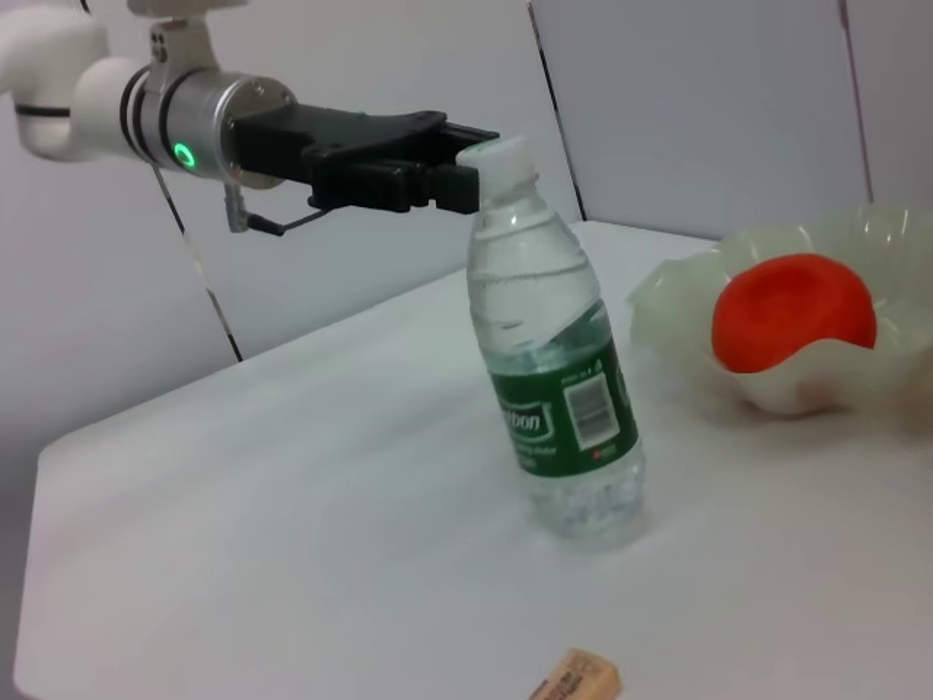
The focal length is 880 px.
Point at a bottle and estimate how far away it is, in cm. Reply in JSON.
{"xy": [535, 302], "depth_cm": 37.9}
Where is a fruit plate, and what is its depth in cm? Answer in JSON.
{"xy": [885, 244], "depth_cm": 56.8}
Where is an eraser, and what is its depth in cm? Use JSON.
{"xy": [585, 677], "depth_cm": 33.0}
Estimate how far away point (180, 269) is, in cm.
86.3
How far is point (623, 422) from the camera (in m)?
0.407
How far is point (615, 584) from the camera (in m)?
0.396
